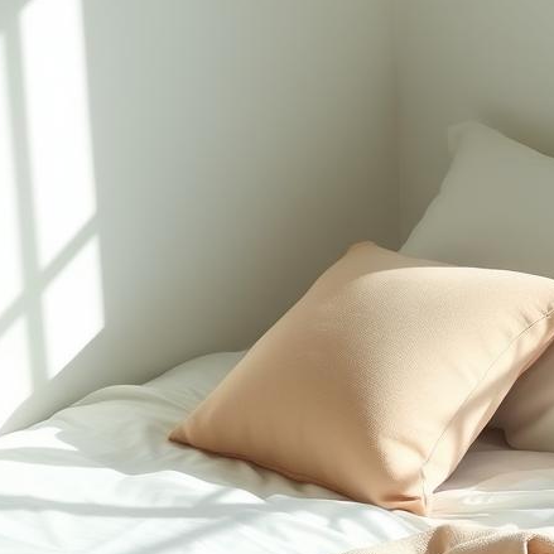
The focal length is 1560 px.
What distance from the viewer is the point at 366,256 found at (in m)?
2.51

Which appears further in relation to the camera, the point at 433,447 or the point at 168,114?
the point at 168,114

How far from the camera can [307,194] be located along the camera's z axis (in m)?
2.97

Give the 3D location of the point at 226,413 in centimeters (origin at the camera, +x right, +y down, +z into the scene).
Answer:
(-8, 20, 235)

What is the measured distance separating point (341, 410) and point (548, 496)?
1.04ft

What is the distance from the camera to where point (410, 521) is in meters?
2.12

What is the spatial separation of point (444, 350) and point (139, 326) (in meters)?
0.72

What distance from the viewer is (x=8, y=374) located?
2.59 metres

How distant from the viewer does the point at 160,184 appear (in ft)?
9.00

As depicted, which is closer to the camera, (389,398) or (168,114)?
(389,398)

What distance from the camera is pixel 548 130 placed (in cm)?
282

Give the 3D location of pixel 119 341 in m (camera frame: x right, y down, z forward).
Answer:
(-0.27, 0.11, 2.74)

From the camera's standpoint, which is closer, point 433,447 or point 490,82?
point 433,447

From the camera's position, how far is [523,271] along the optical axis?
2.42 meters

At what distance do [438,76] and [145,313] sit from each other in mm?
737

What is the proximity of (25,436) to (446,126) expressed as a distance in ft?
3.38

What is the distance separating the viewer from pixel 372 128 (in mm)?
3056

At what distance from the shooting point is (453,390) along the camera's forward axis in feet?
7.23

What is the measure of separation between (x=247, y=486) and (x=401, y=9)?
1.15 meters

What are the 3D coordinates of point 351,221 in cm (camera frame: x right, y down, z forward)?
(15, -11, 305)

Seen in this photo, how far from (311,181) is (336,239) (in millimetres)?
138
